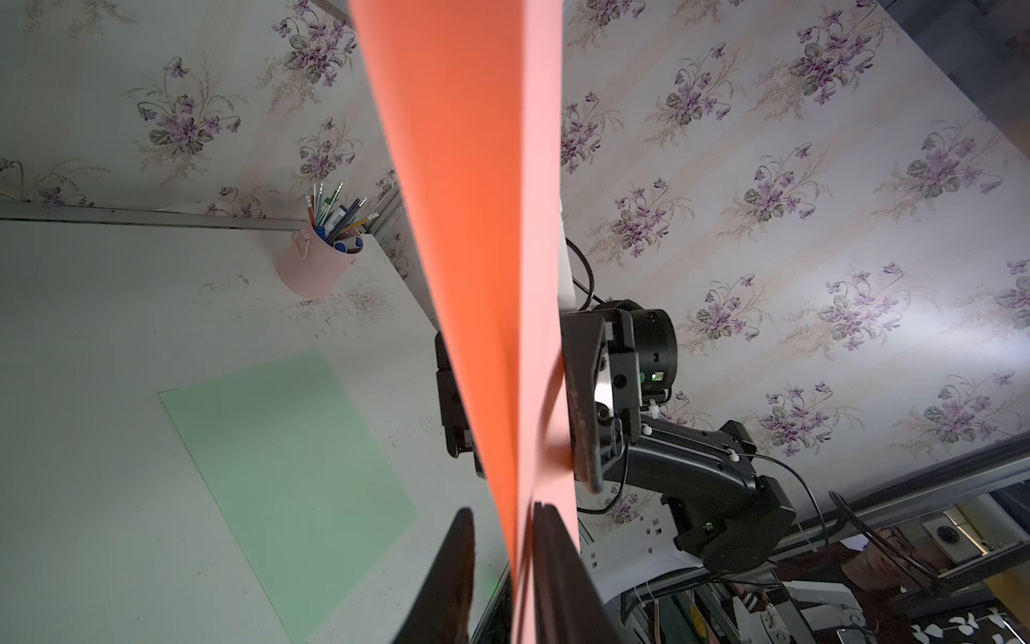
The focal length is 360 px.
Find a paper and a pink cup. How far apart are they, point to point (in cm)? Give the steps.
Paper: pixel (316, 508), depth: about 45.8 cm
Pink cup: pixel (313, 264), depth: about 59.3 cm
Offset across the image: about 31.8 cm
Depth offset = 59.3 - 45.8 = 13.5 cm
Distance = sqrt(offset across the image^2 + depth offset^2) = sqrt(31.8^2 + 13.5^2) = 34.5 cm
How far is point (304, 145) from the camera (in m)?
0.632
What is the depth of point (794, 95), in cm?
60.2
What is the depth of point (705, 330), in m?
0.704
